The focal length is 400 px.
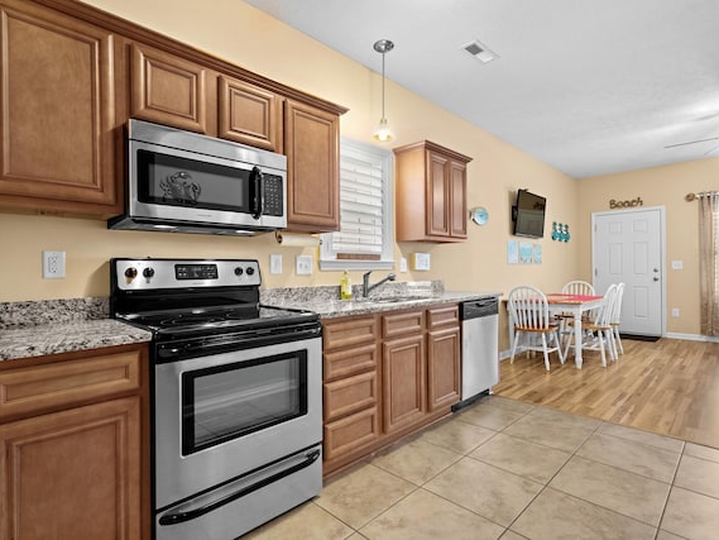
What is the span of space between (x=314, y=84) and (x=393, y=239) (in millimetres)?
1339

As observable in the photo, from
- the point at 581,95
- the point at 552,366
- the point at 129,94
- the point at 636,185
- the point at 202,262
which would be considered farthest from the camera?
the point at 636,185

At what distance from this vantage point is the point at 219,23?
232 cm

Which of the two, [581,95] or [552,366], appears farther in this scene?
[552,366]

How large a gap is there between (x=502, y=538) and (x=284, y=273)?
1.78 meters

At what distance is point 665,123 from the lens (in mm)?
4406

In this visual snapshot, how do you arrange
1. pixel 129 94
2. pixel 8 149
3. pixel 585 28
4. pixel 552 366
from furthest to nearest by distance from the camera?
pixel 552 366 → pixel 585 28 → pixel 129 94 → pixel 8 149

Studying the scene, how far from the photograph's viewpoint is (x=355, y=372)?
2228 mm

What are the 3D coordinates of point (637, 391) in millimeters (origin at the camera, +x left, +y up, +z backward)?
(-2441, -1066, -3545)

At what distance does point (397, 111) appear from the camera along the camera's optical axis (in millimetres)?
3467

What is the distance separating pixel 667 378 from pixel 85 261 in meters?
4.85

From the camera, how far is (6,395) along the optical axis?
1.20 meters

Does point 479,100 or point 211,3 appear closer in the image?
point 211,3

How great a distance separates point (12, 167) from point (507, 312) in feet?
15.1

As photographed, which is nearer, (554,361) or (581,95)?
(581,95)

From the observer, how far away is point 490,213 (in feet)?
15.4

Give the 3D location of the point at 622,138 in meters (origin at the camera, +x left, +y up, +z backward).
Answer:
(-3.19, 1.60, -4.91)

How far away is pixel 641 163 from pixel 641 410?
4452mm

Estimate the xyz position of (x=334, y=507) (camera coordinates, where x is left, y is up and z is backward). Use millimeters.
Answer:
(120, -1122, -1907)

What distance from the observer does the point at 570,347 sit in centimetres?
523

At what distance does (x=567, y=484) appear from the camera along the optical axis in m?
2.07

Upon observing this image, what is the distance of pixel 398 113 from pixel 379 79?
324mm

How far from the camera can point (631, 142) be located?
199 inches
